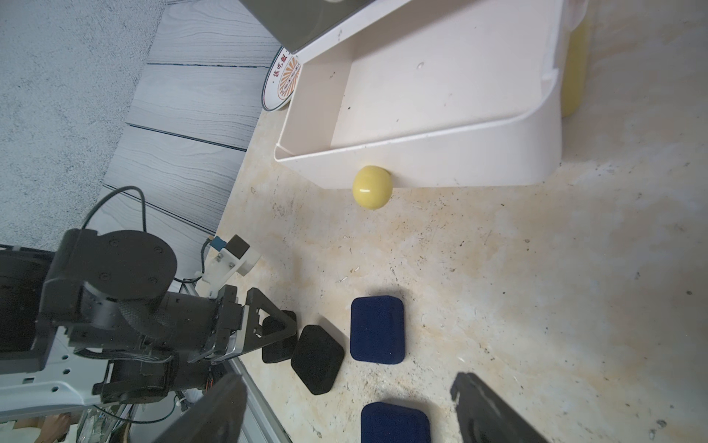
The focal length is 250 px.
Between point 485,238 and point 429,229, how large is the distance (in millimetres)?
52

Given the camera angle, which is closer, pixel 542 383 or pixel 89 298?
pixel 542 383

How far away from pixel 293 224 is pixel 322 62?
0.754 feet

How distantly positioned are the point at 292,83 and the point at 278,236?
0.326 metres

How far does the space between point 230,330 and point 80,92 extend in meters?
0.581

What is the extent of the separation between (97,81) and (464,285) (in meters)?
0.742

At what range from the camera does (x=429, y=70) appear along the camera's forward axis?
192 millimetres

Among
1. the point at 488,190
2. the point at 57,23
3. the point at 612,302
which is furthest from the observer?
the point at 57,23

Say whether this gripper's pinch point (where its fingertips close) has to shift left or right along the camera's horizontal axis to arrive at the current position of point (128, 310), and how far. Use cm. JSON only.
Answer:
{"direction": "left", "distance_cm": 18.2}

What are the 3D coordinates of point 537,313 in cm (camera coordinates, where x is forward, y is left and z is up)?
(17.9, -13.6, -5.2)

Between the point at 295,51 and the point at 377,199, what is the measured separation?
148mm

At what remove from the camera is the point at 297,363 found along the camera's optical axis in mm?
292

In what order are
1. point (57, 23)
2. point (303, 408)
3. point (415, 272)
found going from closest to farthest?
point (415, 272) → point (303, 408) → point (57, 23)

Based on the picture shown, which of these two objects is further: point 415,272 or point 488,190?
point 415,272

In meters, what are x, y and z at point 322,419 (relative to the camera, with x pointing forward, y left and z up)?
(0.277, 0.030, -0.191)

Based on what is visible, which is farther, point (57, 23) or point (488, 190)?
point (57, 23)

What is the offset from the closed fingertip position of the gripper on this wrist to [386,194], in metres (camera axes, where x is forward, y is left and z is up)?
(0.072, -0.024, 0.077)

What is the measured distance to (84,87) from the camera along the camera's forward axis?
1.594ft

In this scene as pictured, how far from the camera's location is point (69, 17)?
454 millimetres

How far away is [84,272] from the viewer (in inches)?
7.21

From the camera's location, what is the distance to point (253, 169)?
1.872 ft

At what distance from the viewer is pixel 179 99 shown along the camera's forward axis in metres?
0.584

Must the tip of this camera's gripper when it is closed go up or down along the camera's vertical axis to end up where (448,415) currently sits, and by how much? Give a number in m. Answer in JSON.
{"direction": "down", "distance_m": 0.084}

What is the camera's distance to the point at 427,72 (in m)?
0.192

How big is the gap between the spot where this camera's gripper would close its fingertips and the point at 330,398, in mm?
219

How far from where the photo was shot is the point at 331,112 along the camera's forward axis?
0.824 feet

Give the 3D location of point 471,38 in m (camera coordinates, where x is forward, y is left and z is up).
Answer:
(0.173, -0.085, 0.129)
